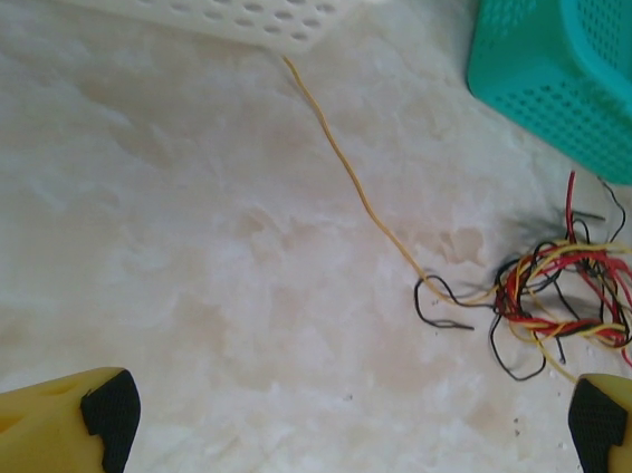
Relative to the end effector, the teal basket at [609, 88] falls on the right.
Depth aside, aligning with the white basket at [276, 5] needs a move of 4 cm to the left and 8 cm up.
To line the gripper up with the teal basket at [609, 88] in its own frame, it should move 13 cm to the right and 4 cm up.
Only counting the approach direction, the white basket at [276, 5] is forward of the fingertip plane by 15 cm.
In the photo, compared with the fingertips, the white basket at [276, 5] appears higher.
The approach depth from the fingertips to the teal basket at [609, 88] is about 17 cm.
